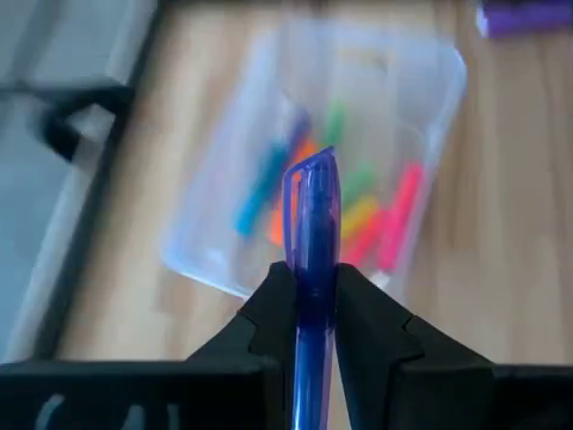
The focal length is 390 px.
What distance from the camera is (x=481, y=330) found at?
25.1 cm

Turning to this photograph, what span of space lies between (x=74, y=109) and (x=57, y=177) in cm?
100.1

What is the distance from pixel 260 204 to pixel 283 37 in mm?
181

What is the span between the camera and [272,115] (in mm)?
345

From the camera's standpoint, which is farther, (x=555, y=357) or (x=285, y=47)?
(x=285, y=47)

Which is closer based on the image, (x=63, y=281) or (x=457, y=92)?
(x=63, y=281)

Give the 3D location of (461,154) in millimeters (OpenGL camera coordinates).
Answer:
(136, 47, -301)

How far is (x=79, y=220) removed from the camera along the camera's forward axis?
0.315 meters

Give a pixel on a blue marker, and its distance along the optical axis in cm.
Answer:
[313,258], 9.4 cm

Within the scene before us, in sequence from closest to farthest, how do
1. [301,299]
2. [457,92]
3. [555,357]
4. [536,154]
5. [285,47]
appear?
[301,299], [555,357], [536,154], [457,92], [285,47]

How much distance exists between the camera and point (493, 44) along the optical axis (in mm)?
334

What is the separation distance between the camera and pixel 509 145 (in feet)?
0.973

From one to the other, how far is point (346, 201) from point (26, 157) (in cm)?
133.9

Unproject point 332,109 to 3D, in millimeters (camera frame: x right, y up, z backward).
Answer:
(40, 92, -337)

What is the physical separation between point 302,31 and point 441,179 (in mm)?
200

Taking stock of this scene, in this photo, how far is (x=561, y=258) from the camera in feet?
0.851

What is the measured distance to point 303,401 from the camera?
94 mm

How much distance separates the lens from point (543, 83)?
0.312m
